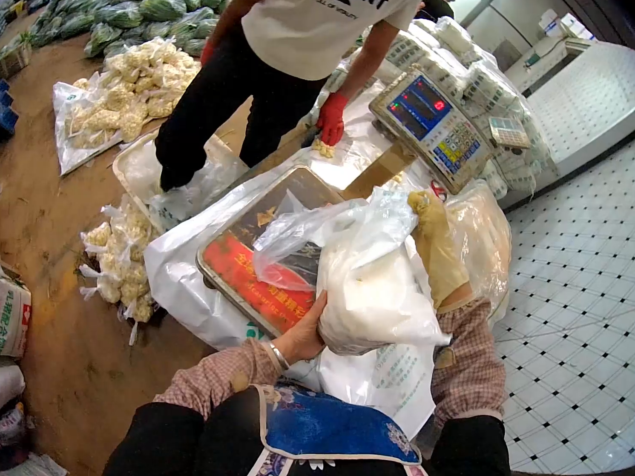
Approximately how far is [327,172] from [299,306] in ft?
1.330

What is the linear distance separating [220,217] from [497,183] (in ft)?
4.546

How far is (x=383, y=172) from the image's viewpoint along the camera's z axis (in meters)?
0.591

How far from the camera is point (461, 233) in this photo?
67.3 cm

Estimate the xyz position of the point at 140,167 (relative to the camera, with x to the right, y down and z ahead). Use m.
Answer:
(-0.694, -0.294, 0.845)

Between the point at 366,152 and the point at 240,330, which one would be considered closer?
the point at 240,330

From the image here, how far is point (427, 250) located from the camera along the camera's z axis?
0.346 meters

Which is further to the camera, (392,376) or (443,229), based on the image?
(392,376)

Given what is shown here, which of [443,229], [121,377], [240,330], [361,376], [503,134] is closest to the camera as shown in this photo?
[443,229]

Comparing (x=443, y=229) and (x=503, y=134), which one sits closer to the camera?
(x=443, y=229)

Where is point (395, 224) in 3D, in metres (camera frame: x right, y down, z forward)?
(0.111, -0.020, 0.362)

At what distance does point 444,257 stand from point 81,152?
5.543 feet

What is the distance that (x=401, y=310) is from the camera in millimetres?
283

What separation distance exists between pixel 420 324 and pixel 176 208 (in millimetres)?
917

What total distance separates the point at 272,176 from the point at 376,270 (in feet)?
1.274

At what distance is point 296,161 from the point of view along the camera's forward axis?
69.5cm

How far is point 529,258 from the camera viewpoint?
1022 millimetres

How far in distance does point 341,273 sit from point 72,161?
62.83 inches

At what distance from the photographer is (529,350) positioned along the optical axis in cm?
68.3

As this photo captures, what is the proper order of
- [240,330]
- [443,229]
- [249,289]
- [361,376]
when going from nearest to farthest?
1. [443,229]
2. [249,289]
3. [240,330]
4. [361,376]

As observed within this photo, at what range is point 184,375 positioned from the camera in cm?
28.8

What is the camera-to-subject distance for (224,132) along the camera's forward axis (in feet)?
4.987

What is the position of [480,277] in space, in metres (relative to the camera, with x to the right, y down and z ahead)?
(0.488, 0.111, 0.669)
